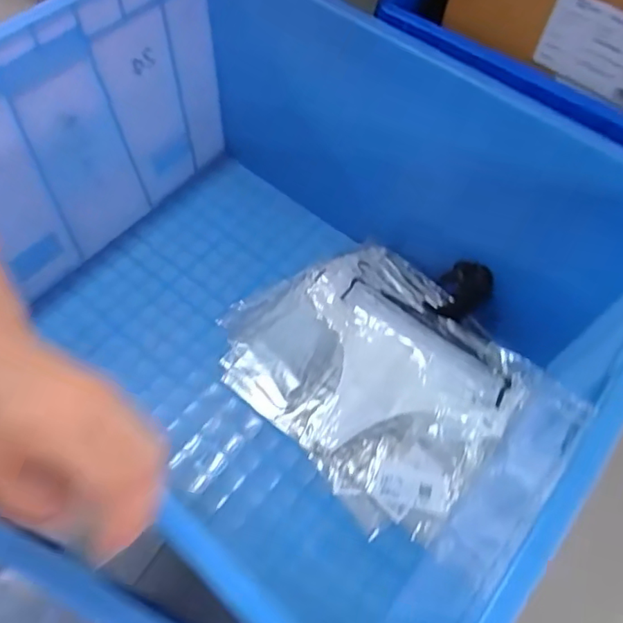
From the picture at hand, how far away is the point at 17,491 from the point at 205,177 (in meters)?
0.796

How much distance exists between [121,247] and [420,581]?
2.184 feet

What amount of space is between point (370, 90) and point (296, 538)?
1.921 feet

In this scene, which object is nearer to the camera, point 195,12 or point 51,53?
point 51,53

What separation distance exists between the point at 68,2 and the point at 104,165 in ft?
0.768

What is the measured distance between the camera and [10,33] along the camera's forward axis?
595mm

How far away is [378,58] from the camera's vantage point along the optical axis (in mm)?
669

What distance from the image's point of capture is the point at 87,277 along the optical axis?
35.10 inches

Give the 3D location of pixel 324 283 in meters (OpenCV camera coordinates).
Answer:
(0.020, -0.045, 0.887)

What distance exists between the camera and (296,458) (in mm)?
746

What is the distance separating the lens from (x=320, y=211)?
1020mm

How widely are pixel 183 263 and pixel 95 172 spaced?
0.632 ft

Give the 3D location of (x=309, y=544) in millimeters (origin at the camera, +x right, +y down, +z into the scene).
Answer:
(-3, 289, 689)

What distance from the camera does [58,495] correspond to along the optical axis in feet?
0.856

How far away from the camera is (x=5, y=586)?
49.0 centimetres

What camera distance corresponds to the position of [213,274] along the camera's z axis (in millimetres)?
911

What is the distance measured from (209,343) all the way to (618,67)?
62.1 cm

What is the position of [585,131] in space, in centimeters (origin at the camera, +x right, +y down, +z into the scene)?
(28.1, -18.4, 56.7)

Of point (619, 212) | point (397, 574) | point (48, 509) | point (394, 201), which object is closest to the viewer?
point (48, 509)

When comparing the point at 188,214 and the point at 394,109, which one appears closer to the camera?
the point at 394,109

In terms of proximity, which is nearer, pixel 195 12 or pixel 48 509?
pixel 48 509

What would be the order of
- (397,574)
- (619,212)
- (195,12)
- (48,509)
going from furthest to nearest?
(195,12)
(397,574)
(619,212)
(48,509)

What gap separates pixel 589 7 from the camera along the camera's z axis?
55.3cm
